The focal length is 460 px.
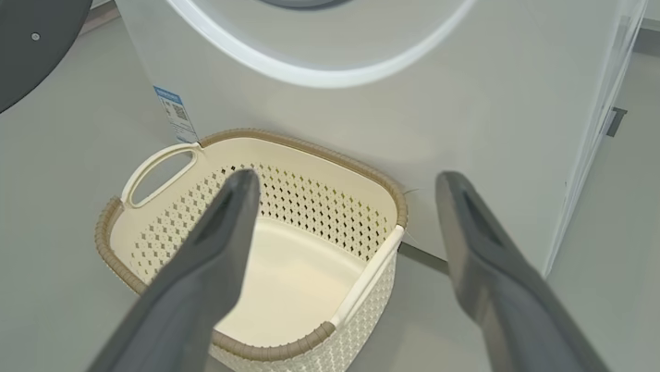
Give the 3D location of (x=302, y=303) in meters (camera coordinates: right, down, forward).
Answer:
(-0.031, 0.131, 0.512)

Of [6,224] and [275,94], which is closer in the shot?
[275,94]

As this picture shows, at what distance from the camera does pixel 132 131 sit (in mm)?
857

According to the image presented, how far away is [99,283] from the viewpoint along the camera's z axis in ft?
1.889

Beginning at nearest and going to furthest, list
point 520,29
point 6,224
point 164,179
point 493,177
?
1. point 520,29
2. point 493,177
3. point 164,179
4. point 6,224

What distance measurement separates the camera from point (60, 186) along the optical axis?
0.748 m

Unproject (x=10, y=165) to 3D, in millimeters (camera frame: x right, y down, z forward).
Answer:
(-581, -38, 810)

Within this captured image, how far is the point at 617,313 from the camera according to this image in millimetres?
461

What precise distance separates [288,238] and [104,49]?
0.894 metres

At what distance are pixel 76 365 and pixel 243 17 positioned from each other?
0.418 metres

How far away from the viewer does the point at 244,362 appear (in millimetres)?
377

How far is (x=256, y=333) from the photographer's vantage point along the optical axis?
1.595 ft

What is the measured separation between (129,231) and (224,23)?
9.88 inches

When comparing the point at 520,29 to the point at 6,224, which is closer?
the point at 520,29

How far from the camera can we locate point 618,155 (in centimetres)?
63.9

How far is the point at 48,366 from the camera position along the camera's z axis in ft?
1.596

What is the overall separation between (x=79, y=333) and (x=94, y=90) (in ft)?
2.201

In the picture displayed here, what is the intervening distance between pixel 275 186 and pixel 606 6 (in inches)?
15.57

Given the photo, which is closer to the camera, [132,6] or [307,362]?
[307,362]

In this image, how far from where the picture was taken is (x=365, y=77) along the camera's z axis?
1.382 feet

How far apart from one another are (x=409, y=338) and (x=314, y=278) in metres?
0.130

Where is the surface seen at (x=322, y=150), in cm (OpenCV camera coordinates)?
(-0.9, -4.0, 50.5)

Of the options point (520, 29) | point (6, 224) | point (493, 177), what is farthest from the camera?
point (6, 224)
